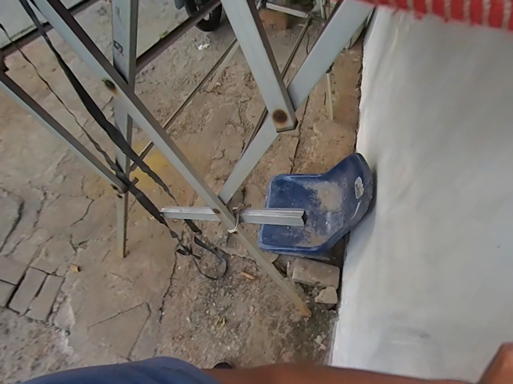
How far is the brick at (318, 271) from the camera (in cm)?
124.8
